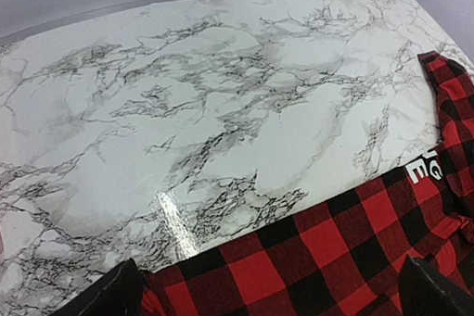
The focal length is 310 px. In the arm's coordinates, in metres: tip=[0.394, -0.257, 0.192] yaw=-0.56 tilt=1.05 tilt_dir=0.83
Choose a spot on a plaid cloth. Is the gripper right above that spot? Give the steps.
Plaid cloth: pixel (315, 272)
Going straight down, the gripper lands at: (209, 294)
Offset right in the image ≈ 0.097 m
Offset up in the image ≈ 0.022 m
Image right, in the arm's axes = (cos(yaw), sin(yaw)) = (cos(-0.56), sin(-0.56)) = (0.847, -0.531)
Image up, in the arm's axes = (-sin(yaw), cos(yaw)) = (0.531, 0.847)
Move = offset right * image right + offset up * image up = 0.097 * (0.847, -0.531) + 0.022 * (0.531, 0.847) = (0.094, -0.033) m
Goal = tip + move = (0.394, -0.257) + (0.094, -0.033) = (0.488, -0.290) m
Length of the move = sqrt(0.094^2 + (-0.033)^2) = 0.100 m
Lined up (within 0.02 m)? 0.100 >= 0.02, so no
